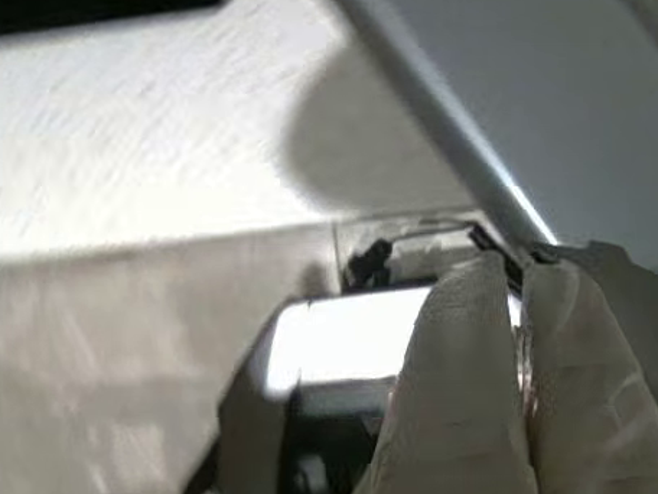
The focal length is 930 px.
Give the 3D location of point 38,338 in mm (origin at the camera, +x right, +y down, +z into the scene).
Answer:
(-396, 129, 1314)

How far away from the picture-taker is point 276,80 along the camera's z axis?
406mm

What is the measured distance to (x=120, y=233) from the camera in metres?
0.42

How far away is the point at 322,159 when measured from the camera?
0.40 m

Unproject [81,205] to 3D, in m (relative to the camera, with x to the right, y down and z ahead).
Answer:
(-0.109, -0.017, 0.429)

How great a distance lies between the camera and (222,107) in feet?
1.35

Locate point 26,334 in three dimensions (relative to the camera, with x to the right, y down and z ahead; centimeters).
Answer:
(-41.2, 12.3, 131.8)

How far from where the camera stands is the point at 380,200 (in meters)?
0.39

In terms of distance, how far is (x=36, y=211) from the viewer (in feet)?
1.43

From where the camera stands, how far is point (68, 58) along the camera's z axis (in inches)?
16.82

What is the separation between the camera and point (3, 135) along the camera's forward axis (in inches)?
17.20

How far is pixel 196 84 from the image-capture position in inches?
16.31

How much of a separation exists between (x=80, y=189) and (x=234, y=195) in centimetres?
7.1
